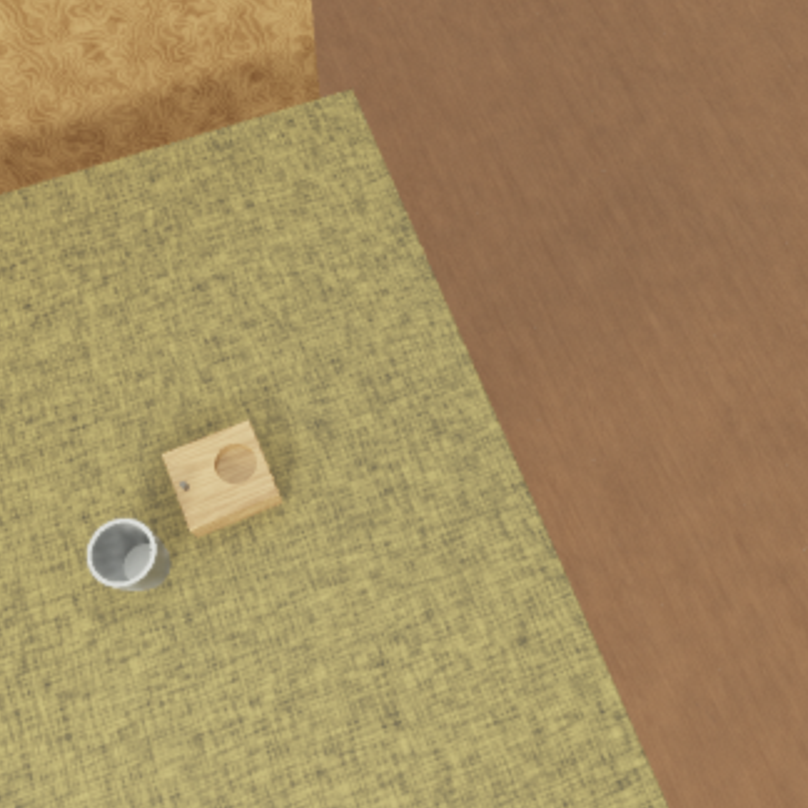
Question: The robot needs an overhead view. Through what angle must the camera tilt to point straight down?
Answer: 21 degrees

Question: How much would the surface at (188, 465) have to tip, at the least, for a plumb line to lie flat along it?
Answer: 90 degrees

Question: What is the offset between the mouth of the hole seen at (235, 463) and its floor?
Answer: 1.3 cm

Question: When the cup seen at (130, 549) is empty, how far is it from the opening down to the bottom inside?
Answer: 6.0 cm

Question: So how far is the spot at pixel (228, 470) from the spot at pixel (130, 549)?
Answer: 10.0 cm

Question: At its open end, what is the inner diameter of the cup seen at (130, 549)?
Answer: 4.4 cm

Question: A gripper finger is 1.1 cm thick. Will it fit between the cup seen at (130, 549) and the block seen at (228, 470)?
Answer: Yep

